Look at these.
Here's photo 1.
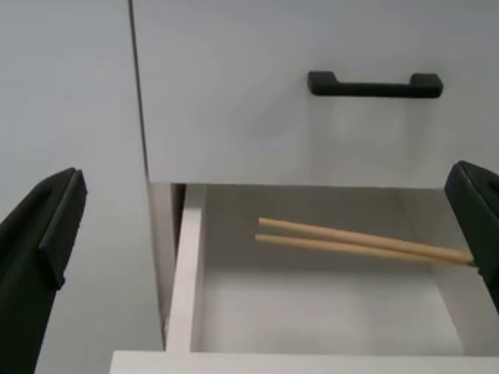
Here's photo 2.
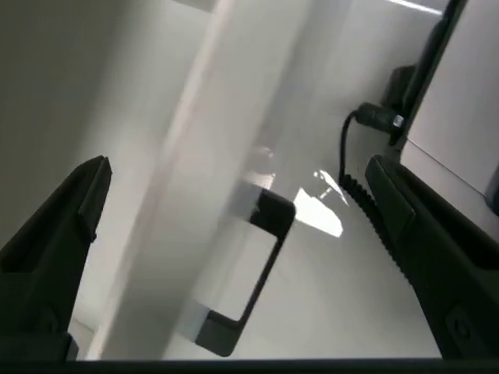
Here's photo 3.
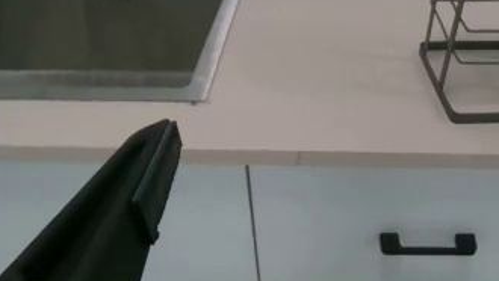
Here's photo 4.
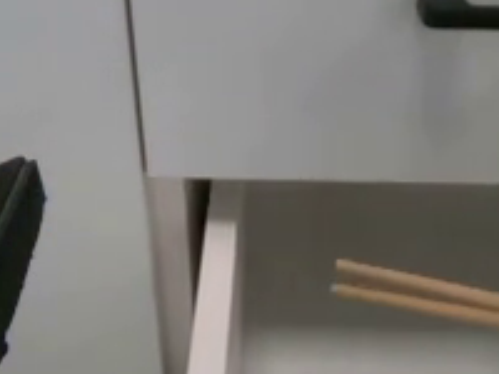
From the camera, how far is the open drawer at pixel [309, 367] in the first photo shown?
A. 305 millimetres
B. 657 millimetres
A. 305 millimetres

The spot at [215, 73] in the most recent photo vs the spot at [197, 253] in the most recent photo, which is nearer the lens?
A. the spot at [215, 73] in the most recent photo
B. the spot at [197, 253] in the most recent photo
A. the spot at [215, 73] in the most recent photo

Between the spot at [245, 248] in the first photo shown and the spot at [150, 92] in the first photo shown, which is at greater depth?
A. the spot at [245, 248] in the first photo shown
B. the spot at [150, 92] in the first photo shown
A. the spot at [245, 248] in the first photo shown

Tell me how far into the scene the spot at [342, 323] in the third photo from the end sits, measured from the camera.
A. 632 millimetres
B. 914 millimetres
A. 632 millimetres

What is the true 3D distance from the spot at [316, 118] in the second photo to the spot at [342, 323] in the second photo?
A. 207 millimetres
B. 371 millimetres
B. 371 millimetres

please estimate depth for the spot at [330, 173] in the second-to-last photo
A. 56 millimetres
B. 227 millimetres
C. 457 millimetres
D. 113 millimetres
C. 457 millimetres

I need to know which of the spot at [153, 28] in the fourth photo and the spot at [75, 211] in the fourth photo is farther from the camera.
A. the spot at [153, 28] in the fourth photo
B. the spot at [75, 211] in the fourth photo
B. the spot at [75, 211] in the fourth photo

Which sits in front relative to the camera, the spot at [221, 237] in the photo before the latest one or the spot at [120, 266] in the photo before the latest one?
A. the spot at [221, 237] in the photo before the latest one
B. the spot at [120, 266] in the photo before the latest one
B. the spot at [120, 266] in the photo before the latest one

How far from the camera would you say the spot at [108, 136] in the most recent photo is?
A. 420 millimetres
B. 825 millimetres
A. 420 millimetres

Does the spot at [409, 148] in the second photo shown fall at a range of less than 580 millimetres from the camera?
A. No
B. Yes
B. Yes

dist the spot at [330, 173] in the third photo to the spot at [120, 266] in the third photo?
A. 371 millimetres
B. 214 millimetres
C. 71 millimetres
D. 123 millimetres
A. 371 millimetres

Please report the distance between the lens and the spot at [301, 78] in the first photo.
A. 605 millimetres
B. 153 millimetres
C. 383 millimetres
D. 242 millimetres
C. 383 millimetres

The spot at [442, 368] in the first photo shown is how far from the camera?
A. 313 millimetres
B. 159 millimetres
A. 313 millimetres

